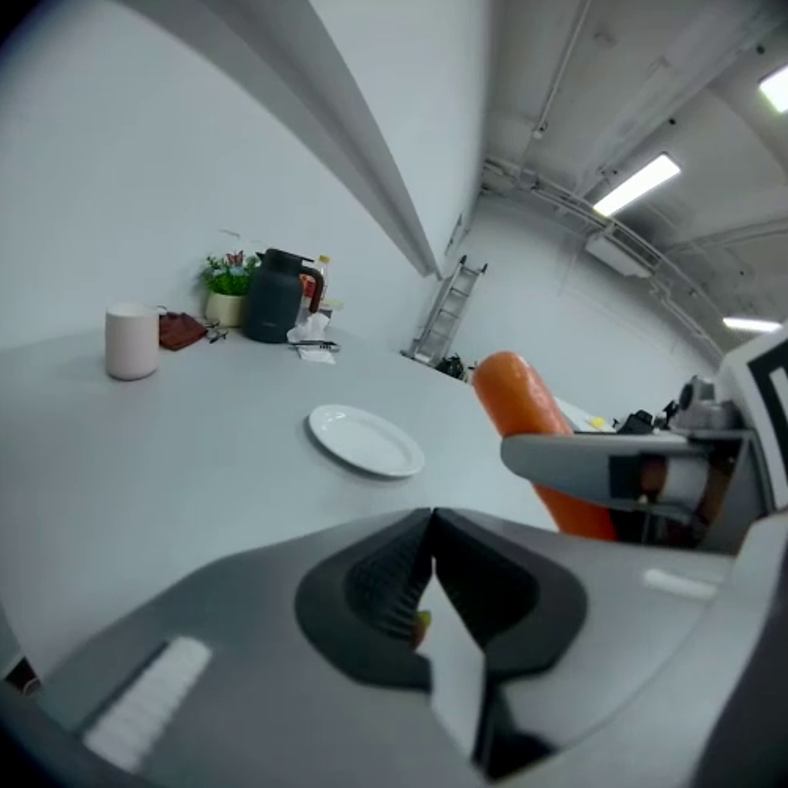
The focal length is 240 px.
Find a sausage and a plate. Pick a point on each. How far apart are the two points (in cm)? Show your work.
Sausage: pixel (535, 424), depth ≈ 13.1 cm
Plate: pixel (366, 443), depth ≈ 31.9 cm
Difference in the image plane ≈ 15.3 cm
Depth difference = 31.9 − 13.1 = 18.8 cm
Distance = √(difference in the image plane² + depth difference²) = √(15.3² + 18.8²) = 24.2 cm
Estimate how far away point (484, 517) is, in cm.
9.1
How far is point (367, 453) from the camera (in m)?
0.303
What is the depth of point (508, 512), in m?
0.303
